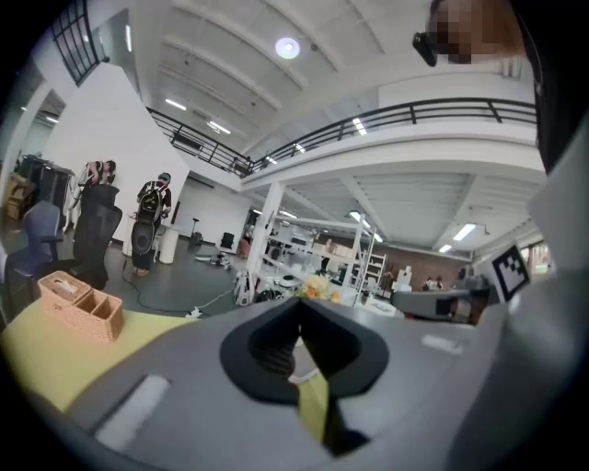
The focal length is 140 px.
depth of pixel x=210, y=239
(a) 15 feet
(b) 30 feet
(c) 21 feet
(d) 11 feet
(a) 15 feet
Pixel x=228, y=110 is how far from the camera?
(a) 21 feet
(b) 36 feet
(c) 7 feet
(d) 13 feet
(d) 13 feet
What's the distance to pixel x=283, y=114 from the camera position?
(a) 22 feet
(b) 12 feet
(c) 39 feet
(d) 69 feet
(b) 12 feet
